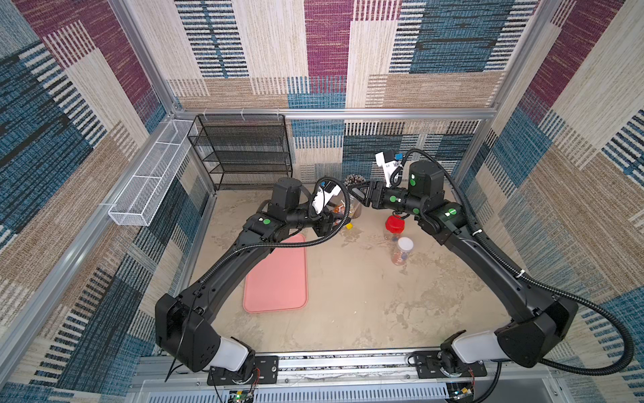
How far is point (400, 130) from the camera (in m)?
1.063
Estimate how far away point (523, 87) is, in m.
0.845
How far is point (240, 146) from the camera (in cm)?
110.5
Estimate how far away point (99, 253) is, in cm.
64.6
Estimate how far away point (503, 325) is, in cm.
51.3
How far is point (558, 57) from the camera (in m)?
0.713
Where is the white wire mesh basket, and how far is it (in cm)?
(137, 206), 71.3 cm
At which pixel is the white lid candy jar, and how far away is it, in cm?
(400, 258), 93.8 cm
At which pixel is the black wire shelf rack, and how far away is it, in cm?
(236, 150), 111.5 cm
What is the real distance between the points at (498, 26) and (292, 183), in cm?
79.8
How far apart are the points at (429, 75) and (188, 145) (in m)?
0.878
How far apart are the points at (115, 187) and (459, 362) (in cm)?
101.4
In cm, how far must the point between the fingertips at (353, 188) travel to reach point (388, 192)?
11.1
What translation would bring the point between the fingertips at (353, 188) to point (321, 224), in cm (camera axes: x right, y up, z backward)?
-8.4, -9.4, 5.2
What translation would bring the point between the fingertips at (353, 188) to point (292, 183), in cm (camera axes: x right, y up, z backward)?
-15.0, 0.3, 10.1
